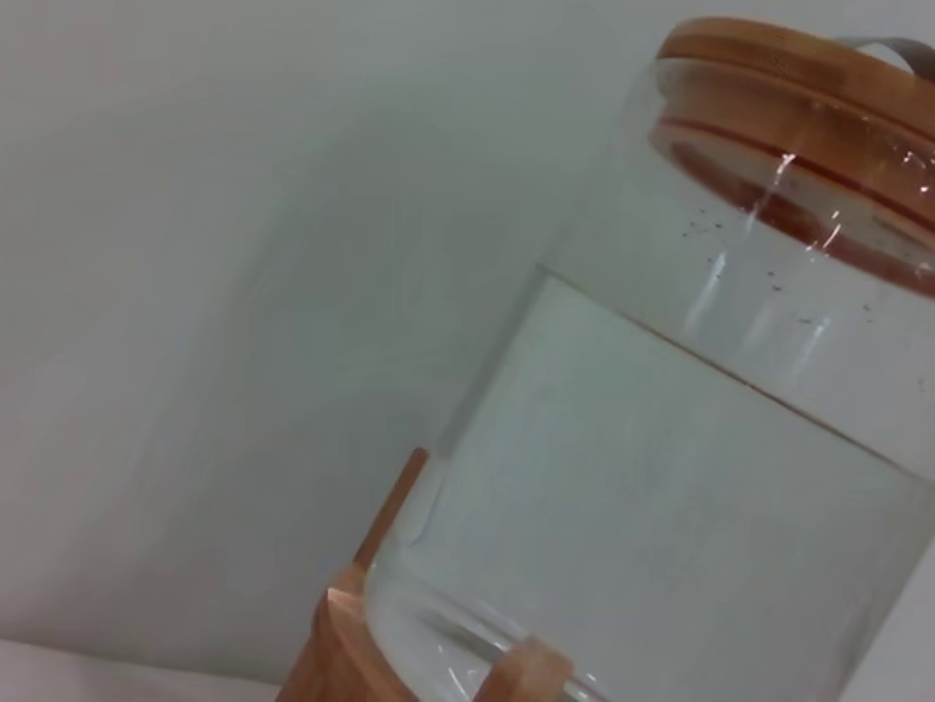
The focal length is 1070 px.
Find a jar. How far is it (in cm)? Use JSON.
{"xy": [714, 441], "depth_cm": 28.7}
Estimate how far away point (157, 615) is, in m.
0.440
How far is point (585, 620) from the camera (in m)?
0.303
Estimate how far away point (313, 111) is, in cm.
40.5
